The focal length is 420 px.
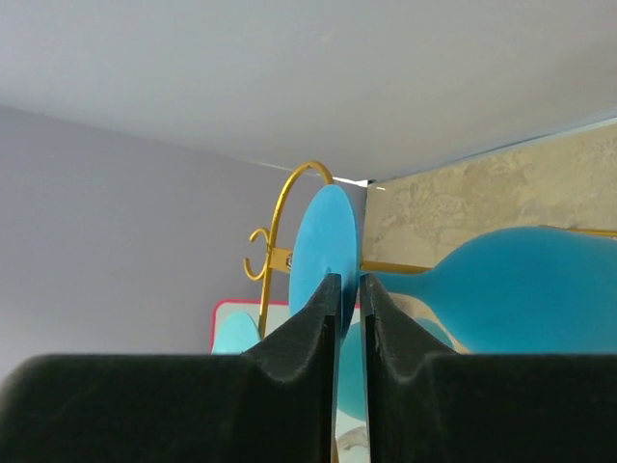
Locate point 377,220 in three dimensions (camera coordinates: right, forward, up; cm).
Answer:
(13.0, 77.6, 2.1)

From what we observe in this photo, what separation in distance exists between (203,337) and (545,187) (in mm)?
587

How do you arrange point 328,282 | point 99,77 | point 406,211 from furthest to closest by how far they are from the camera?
point 406,211 > point 99,77 > point 328,282

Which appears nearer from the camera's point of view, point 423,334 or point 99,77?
point 423,334

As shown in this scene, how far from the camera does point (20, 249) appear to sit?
0.654 m

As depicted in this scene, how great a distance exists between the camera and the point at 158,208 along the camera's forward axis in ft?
2.384

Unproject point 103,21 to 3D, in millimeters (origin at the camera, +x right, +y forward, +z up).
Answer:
(-163, 356, 169)

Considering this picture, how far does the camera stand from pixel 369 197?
32.01 inches

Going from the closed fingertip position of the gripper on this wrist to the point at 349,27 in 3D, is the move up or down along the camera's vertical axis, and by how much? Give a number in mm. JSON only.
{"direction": "up", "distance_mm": 171}

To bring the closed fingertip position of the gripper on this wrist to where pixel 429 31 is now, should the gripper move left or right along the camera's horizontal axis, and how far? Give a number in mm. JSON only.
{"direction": "right", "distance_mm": 74}

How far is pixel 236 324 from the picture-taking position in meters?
0.265

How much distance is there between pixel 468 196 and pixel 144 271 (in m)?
0.524

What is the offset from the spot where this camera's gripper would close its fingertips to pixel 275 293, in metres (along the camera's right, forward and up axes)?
(-0.073, 0.619, -0.095)

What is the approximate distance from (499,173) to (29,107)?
65.3 cm

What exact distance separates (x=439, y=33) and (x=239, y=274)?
0.569 m

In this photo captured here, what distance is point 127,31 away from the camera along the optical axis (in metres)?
0.364

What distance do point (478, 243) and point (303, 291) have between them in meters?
0.088

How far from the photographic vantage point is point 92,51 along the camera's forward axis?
1.359 feet

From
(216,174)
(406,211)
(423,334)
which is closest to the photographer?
(423,334)

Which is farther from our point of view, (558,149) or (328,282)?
(558,149)

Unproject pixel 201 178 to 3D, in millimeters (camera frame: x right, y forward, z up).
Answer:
(-185, 756, 91)

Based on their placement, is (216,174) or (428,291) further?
(216,174)

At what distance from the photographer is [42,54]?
0.438m

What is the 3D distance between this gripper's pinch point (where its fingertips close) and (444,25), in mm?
232

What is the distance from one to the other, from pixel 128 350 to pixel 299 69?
0.539 meters

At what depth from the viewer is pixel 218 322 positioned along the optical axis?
0.699m

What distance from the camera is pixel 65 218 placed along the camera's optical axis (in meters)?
0.676
